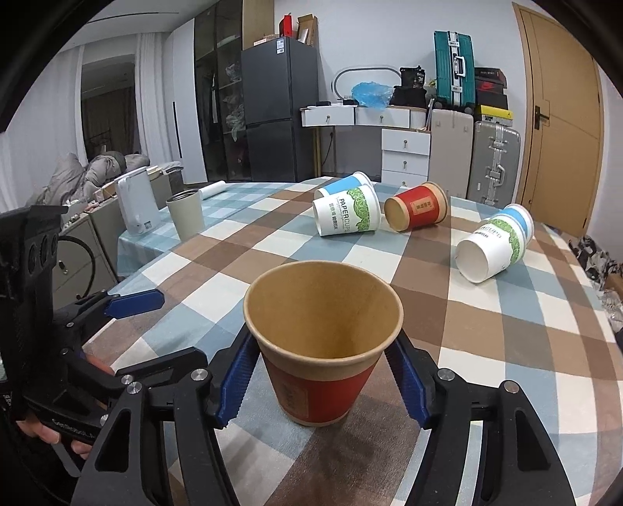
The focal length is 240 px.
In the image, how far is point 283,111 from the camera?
1752 mm

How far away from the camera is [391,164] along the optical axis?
5.296 ft

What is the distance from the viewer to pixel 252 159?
218.2 centimetres

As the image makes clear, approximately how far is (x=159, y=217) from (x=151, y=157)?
2.94 metres

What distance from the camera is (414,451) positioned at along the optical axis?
0.370 ft

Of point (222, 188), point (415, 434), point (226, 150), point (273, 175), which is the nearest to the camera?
point (415, 434)

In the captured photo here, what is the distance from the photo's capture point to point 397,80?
1.56 meters

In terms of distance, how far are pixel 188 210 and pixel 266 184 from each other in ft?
1.85

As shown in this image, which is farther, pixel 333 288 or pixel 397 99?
pixel 397 99

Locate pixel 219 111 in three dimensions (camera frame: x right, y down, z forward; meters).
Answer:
(-1.240, -1.899, 2.235)

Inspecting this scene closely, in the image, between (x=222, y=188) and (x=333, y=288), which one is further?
(x=222, y=188)

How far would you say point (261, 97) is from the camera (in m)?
1.75

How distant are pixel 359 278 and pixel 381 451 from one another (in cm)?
11.6

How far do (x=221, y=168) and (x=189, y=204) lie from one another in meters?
2.75

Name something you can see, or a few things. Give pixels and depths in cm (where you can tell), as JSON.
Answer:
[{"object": "red cup", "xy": [323, 350]}, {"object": "table", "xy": [506, 350], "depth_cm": 16.6}]

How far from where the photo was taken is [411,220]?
0.34m

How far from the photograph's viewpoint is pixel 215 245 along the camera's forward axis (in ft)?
1.16

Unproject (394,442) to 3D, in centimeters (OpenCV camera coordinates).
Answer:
(4.8, 11.5, 12.1)
